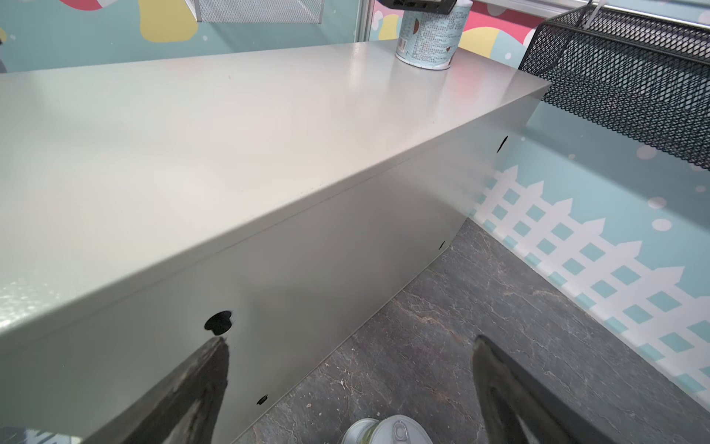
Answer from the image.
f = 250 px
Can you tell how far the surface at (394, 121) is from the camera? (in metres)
0.201 m.

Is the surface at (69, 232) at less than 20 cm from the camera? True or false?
true

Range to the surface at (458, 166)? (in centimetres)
27.2 cm or so.

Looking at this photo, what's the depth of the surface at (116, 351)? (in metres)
The surface at (116, 351) sits about 0.106 m away.

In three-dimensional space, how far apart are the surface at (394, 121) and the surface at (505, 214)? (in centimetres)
Just about 56.4 cm.

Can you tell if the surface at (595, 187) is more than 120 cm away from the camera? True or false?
false

